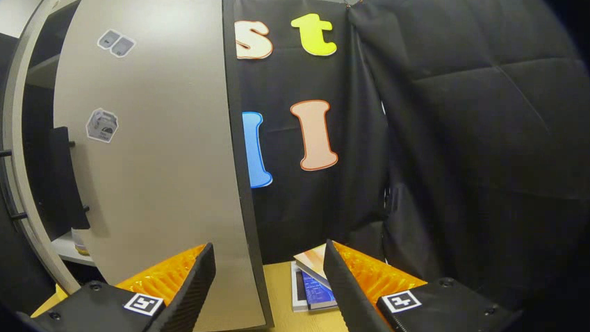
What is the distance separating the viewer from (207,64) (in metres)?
0.239

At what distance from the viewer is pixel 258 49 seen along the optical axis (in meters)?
0.766

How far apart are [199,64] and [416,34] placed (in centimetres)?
78.7

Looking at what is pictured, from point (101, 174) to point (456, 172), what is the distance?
87.0 centimetres

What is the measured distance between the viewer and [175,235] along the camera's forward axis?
0.258 meters

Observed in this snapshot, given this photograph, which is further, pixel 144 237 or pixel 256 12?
pixel 256 12

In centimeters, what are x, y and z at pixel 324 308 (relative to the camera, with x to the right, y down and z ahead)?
(9.4, 44.1, 48.6)

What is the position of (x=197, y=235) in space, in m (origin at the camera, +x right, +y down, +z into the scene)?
(-0.131, 0.110, 0.269)

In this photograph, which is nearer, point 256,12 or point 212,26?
point 212,26

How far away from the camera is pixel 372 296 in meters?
0.079

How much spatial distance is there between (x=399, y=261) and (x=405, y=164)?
0.491 m

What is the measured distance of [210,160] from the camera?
263 millimetres

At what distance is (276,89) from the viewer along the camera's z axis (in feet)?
2.608

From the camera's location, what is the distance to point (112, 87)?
7.20 inches

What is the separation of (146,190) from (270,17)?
3.266 feet

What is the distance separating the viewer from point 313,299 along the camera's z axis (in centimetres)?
49.4

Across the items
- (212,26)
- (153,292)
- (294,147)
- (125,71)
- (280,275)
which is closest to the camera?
(153,292)

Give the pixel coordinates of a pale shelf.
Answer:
[73,249]
